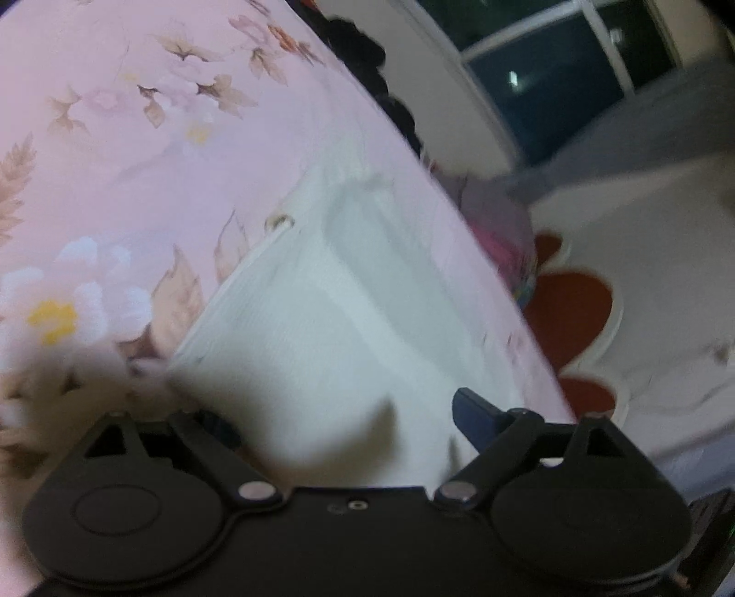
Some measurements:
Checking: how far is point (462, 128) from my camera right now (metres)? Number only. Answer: 1.68
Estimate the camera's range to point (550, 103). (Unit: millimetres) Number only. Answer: 1475
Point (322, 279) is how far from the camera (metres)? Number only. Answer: 0.20
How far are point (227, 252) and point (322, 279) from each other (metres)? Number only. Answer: 0.06
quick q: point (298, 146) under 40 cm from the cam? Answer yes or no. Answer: yes
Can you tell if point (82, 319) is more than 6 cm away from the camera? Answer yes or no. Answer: yes
